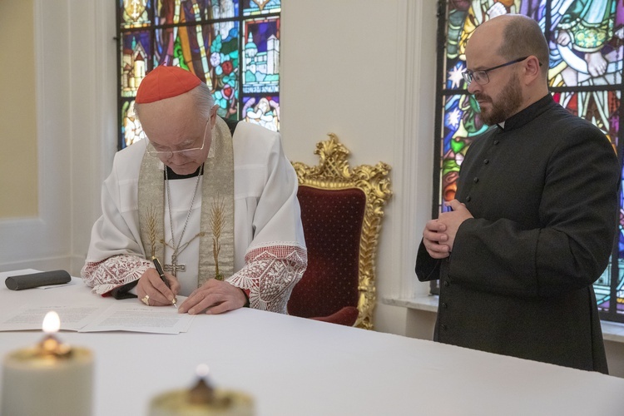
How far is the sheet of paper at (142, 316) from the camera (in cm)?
238.9
